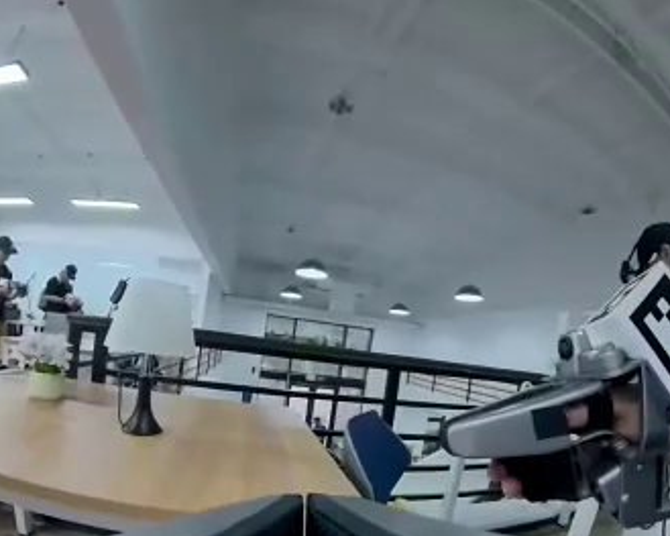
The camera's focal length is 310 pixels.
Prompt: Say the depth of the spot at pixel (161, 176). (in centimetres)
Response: ~230.8 cm.

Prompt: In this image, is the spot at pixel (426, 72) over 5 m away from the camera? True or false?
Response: False.

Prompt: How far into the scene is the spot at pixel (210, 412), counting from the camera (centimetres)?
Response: ~88.4 cm.

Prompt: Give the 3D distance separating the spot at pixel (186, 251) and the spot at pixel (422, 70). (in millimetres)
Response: ~4951 mm.

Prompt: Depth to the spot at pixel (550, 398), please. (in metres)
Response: ~0.169 m.

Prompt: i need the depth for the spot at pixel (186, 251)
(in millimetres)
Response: ~5735 mm.

